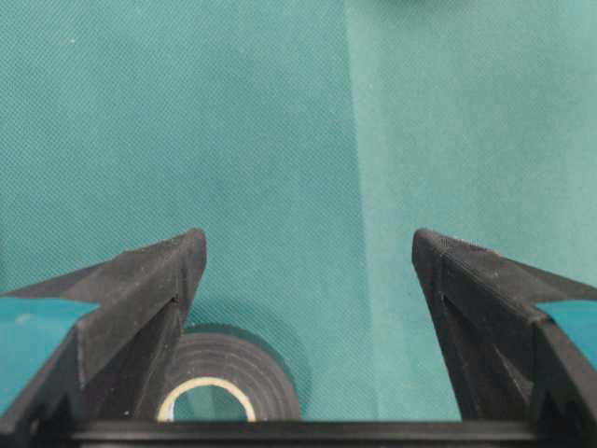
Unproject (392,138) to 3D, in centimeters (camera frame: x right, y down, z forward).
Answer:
(4.2, -3.3, 24.2)

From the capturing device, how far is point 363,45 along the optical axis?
241 millimetres

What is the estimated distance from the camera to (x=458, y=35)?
0.795 feet

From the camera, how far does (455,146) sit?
0.24 metres

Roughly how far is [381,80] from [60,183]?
136 millimetres

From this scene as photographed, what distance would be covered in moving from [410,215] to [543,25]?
0.10 meters

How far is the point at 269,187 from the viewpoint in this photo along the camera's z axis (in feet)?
0.79

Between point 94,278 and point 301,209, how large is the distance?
13.0 cm

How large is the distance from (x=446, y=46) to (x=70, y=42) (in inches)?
5.97

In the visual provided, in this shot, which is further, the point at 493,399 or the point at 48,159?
the point at 48,159

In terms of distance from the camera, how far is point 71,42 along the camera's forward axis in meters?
0.24

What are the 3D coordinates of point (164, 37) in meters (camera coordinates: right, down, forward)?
(-0.049, -0.073, 0.237)

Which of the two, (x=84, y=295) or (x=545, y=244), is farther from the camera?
(x=545, y=244)

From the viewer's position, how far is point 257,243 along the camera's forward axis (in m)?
0.24

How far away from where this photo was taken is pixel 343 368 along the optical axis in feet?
0.79

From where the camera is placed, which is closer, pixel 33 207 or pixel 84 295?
pixel 84 295

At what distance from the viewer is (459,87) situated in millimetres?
243
